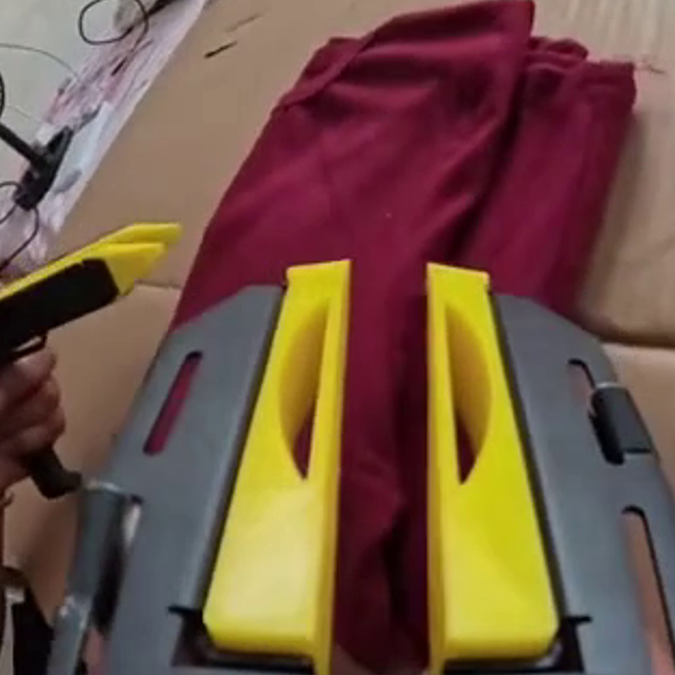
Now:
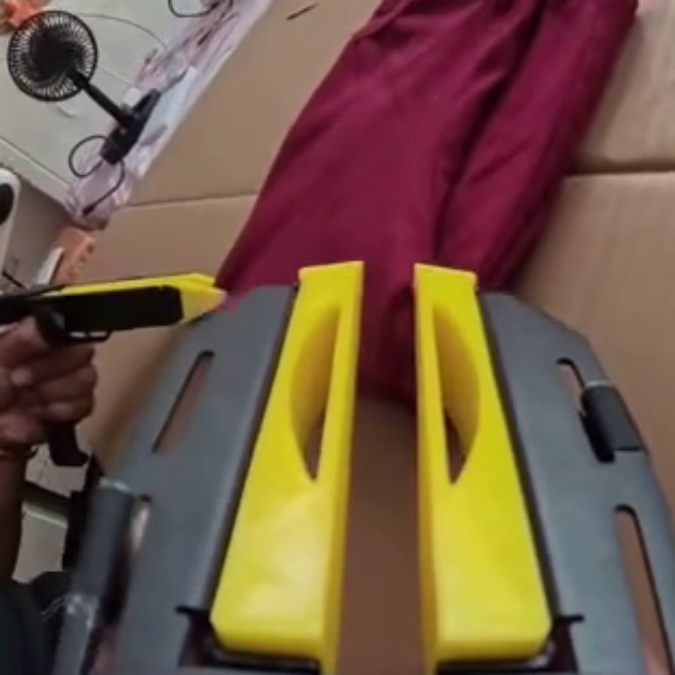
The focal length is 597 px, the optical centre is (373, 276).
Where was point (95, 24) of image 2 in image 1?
[3, 58]
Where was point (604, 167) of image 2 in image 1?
[610, 333]
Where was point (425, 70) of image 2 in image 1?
[374, 166]
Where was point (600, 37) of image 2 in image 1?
[599, 153]
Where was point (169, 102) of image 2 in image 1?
[83, 142]
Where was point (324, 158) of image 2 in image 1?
[255, 269]
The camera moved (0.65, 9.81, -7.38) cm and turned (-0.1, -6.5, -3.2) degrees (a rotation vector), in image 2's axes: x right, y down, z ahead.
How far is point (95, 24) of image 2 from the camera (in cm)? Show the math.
In image 1: (3, 58)
Lens distortion: too large to triangulate
Depth by eye ≈ 192.2 cm
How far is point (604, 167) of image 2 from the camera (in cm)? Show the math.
In image 1: (610, 333)
Lens distortion: too large to triangulate
Depth by eye ≈ 33.7 cm
